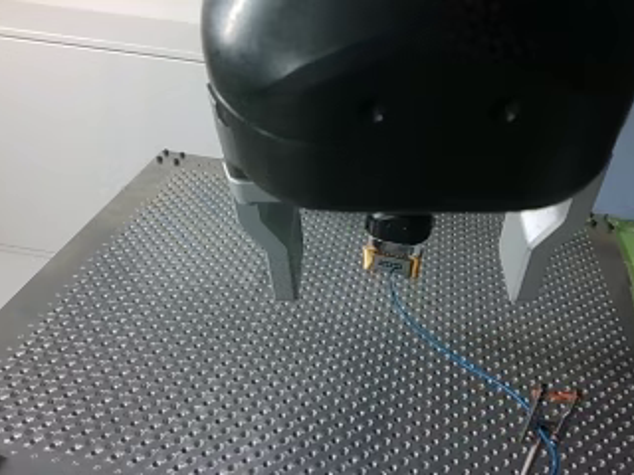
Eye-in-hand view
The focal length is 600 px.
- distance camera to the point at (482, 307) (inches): 31.4
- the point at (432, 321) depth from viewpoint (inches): 30.2
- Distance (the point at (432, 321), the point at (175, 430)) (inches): 13.5
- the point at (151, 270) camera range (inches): 32.5
